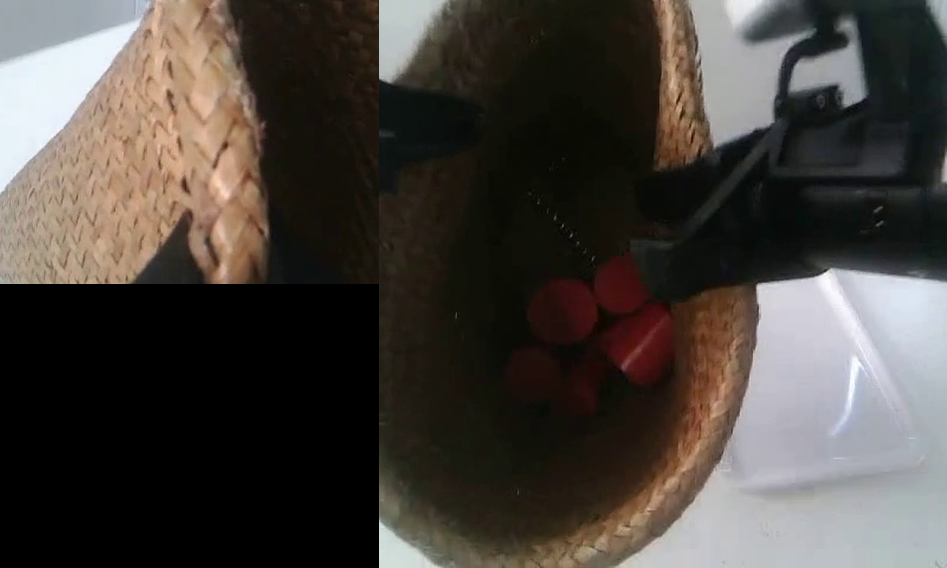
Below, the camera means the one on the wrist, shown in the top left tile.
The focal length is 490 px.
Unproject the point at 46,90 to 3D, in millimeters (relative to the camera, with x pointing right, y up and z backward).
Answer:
(-206, 76, -723)

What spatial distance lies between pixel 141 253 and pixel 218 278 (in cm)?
6.2

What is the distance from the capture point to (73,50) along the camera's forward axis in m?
0.807

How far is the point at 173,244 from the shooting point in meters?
0.094

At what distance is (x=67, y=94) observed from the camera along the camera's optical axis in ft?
2.358

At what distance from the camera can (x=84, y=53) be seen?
2.631ft

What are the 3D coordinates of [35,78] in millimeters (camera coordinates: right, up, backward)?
(-228, 94, -742)

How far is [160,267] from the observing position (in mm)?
87

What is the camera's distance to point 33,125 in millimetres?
664

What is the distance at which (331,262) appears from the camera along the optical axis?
193 millimetres

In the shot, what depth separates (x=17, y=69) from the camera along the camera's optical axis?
75.7 centimetres

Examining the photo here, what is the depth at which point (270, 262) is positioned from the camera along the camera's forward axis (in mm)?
87

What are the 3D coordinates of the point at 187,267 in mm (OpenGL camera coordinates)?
(0, -22, -87)
